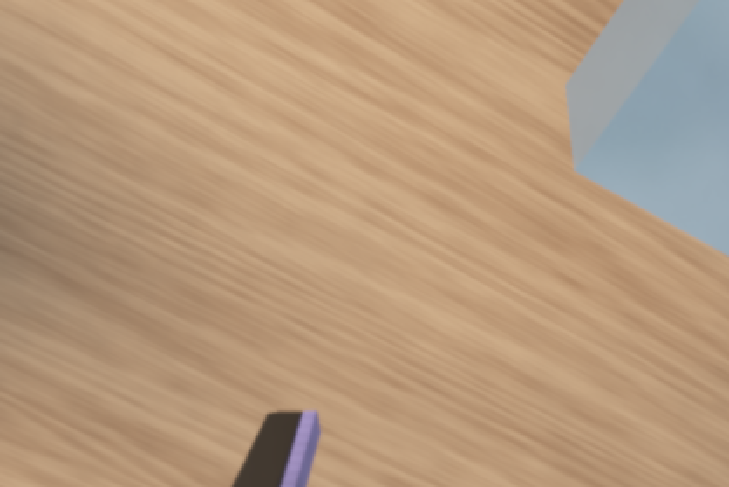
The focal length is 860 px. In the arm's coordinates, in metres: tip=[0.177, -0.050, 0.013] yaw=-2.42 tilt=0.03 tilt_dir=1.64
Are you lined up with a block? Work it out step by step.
Block: pixel (712, 98)
Where the gripper would land: (567, 182)
Error right in the picture ≈ 0.020 m
Error up in the picture ≈ 0.035 m
Picture right, in the arm's axes = (cos(yaw), sin(yaw)) = (cos(-2.42), sin(-2.42)) = (-0.751, -0.661)
Picture up, in the arm's axes = (-sin(yaw), cos(yaw)) = (0.661, -0.751)
Move = error right × picture right + error up × picture up = 0.020 × (-0.751, -0.661) + 0.035 × (0.661, -0.751) = (0.008, -0.040) m
New position = tip + move = (0.177, -0.050) + (0.008, -0.040) = (0.185, -0.090) m
Distance to move = √(0.008² + (-0.040)²) = 0.041 m
Lined up (within 0.02 m)? 0.041 ≥ 0.02, so no
